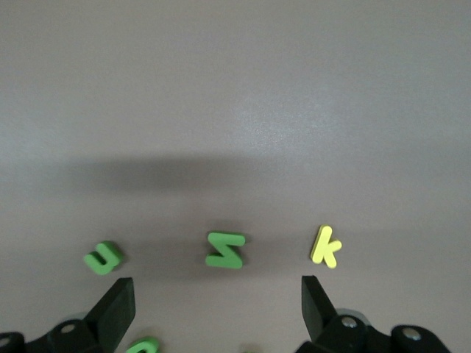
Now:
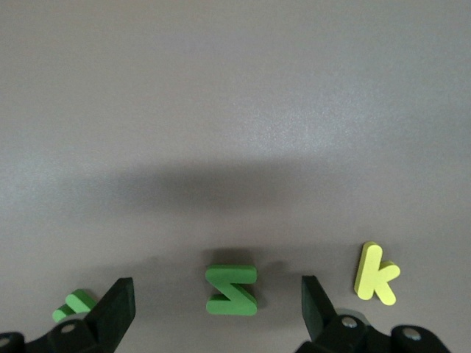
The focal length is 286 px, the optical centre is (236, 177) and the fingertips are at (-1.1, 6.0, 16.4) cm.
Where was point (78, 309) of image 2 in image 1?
[105, 255]
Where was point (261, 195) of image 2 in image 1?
[252, 183]
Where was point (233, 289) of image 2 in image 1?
[227, 248]
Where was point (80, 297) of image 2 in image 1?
[107, 246]
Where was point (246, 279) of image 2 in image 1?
[237, 242]
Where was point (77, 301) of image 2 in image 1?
[105, 249]
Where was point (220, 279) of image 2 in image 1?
[218, 241]
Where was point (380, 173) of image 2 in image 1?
[337, 178]
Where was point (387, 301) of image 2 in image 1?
[331, 265]
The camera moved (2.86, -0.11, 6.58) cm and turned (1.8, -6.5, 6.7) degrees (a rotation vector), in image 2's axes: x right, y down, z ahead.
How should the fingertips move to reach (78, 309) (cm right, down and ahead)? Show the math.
Same point in image 1: (105, 255)
Lens distortion: small
With the camera's turn undone = (105, 255) rotated by (-1.8, 6.5, -6.7) degrees = (151, 274)
Shift in x = 151 - 78 = 73 px
Pixels from centre = 151 - 236 = -85 px
Depth = (focal length * move right - pixels from centre * move ahead) / shift = (286 * 2.86 - (-85) * 6.58) / 73 = (817.96 - (-559.3)) / 73 = 1377.26 / 73 = 18.9 cm
Right of the camera: about -10.6 cm
Down from the camera: about 8.8 cm
From the fingertips = (right, down, depth) - fingertips = (-10.6, 8.8, 18.9) - (-1.1, 6.0, 16.4) = (-9.5, 2.8, 2.5) cm
Between the fingers? no
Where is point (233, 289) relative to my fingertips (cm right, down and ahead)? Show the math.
Same point in image 1: (227, 248)
Lens distortion: small
With the camera's turn undone = (227, 248) rotated by (-1.8, 6.5, -6.7) degrees = (268, 257)
Shift in x = 268 - 233 = 35 px
Pixels from centre = 268 - 236 = 32 px
Depth = (focal length * move right - pixels from centre * move ahead) / shift = (286 * 2.86 - 32 * 6.58) / 35 = (817.96 - 210.56) / 35 = 607.4 / 35 = 17.4 cm
Right of the camera = (x - centre x) * depth / focal length = (233 - 236) * 17.4 / 286 = -0.2 cm
Down from the camera = (y - centre y) * depth / focal length = (289 - 177) * 17.4 / 286 = 6.8 cm
From the fingertips = (right, down, depth) - fingertips = (-0.2, 6.8, 17.4) - (-1.1, 6.0, 16.4) = (0.9, 0.8, 1.0) cm
Between the fingers? maybe
